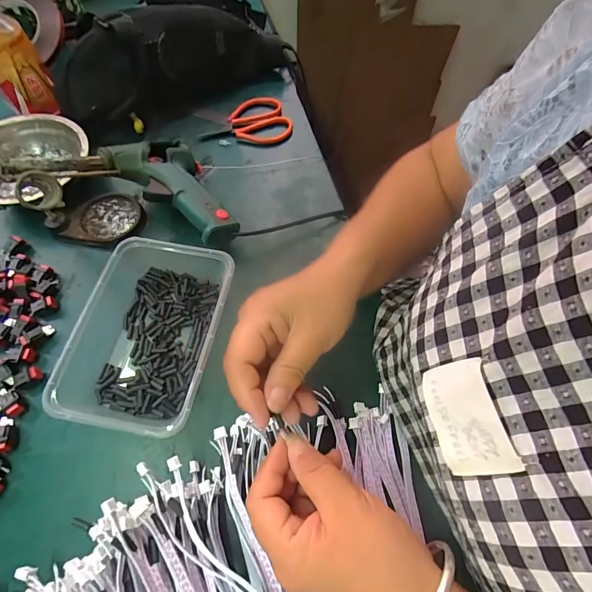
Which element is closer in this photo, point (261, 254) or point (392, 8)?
point (261, 254)

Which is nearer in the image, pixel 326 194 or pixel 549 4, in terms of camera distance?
pixel 326 194

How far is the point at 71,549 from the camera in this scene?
258 millimetres

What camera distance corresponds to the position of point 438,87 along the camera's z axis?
812mm

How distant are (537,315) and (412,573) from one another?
14.1cm

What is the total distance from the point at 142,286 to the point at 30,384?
0.122 meters

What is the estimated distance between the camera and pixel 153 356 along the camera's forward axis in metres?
0.320

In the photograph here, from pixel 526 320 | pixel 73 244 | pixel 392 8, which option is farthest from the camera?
pixel 392 8

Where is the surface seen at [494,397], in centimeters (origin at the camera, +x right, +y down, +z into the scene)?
(10.4, 5.3, 18.9)

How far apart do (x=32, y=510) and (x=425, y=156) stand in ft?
1.438

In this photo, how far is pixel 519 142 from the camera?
0.685 ft

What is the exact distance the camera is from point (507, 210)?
0.206 meters

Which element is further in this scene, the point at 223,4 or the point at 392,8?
the point at 392,8

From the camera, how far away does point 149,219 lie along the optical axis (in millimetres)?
399

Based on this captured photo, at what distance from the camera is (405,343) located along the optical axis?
9.87 inches

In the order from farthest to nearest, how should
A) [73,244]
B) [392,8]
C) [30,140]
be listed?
[392,8] → [30,140] → [73,244]

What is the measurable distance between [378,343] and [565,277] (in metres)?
0.168

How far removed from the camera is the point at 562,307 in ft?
0.545

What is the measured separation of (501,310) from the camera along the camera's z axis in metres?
0.194

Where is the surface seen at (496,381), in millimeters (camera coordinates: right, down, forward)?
(105, 45, 188)

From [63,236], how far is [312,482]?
346mm

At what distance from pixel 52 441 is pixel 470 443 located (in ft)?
1.010

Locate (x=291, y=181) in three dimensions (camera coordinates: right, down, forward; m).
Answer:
(-0.005, -0.136, 0.427)
